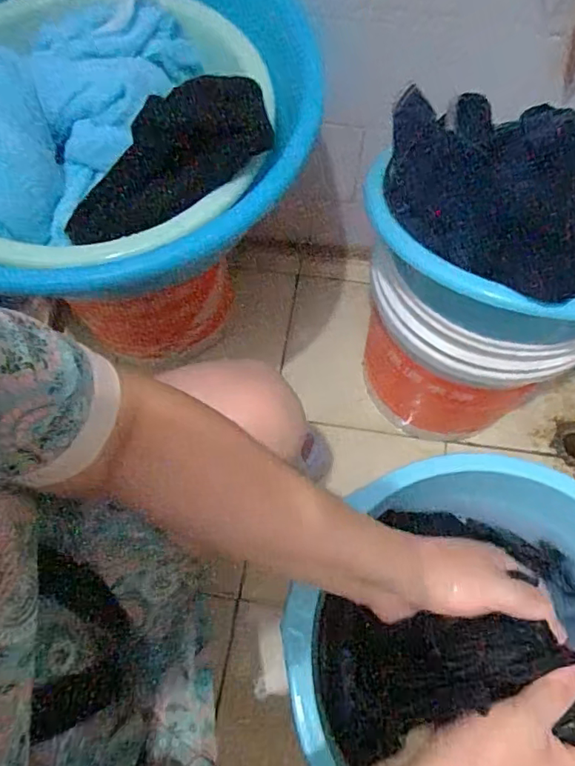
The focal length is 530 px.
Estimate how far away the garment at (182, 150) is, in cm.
53.0
